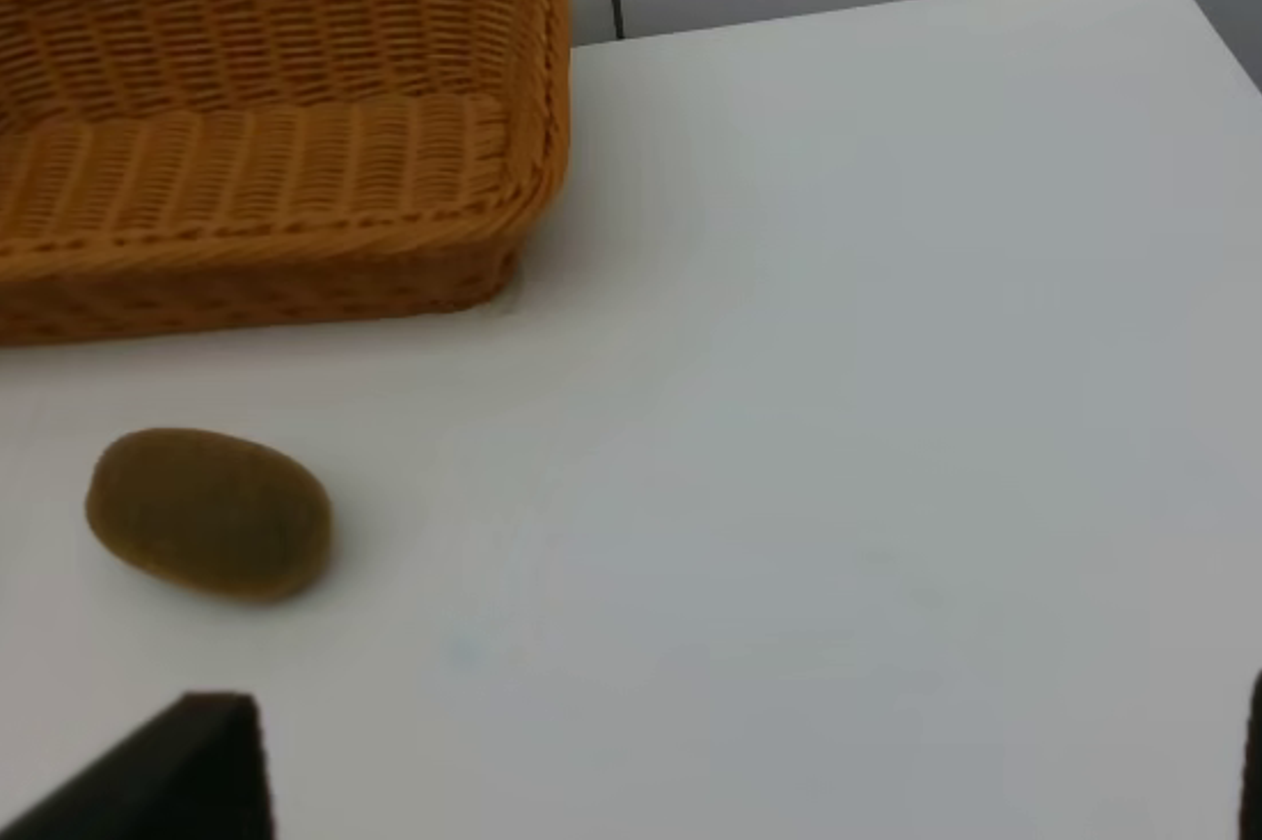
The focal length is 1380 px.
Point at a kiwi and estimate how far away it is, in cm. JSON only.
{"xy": [223, 516], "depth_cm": 43.0}
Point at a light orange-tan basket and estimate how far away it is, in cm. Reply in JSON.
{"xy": [330, 138], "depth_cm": 62.7}
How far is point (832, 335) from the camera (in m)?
0.53
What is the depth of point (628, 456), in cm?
49.0
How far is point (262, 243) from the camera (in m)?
0.48
